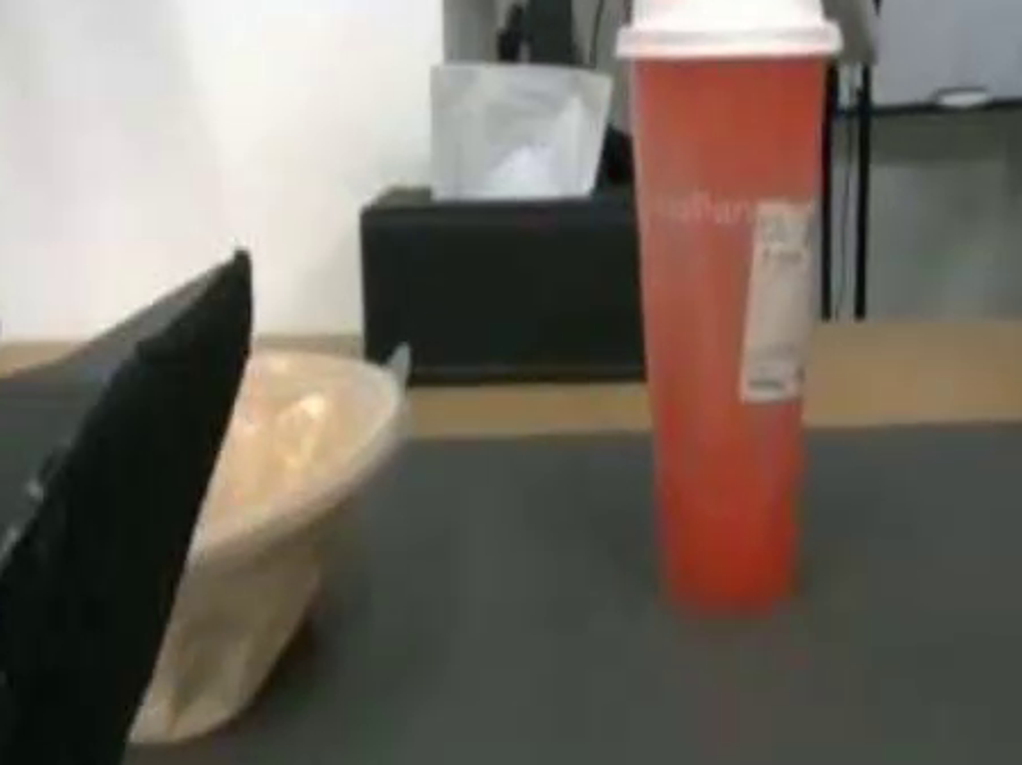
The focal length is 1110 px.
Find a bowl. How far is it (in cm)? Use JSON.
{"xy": [283, 504], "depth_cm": 35.4}
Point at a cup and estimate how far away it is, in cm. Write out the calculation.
Position in the image: (727, 278)
Edge pixels: (640, 299), (816, 299)
Apparent size = 816 - 640 = 176 px
Actual size ≈ 7.0 cm
Distance = focal length * actual size / apparent size = 1110 * 7.0 / 176 = 44.1 cm
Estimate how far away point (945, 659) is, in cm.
42.1
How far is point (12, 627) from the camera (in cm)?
8.4
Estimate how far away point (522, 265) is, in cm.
76.2
